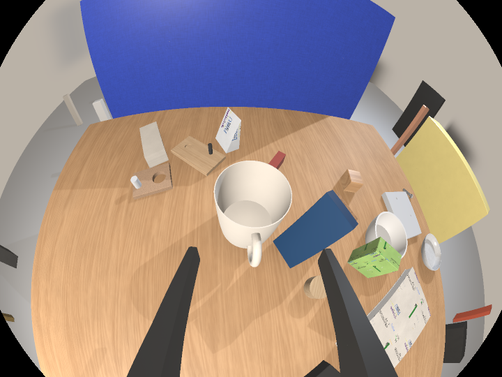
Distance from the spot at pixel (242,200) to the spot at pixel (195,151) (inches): 5.7
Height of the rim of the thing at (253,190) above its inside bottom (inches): 3.8
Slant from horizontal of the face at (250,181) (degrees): 89
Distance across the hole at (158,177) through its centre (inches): 1.1
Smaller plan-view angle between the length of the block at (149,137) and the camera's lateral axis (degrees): 58
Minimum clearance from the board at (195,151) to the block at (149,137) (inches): 0.4
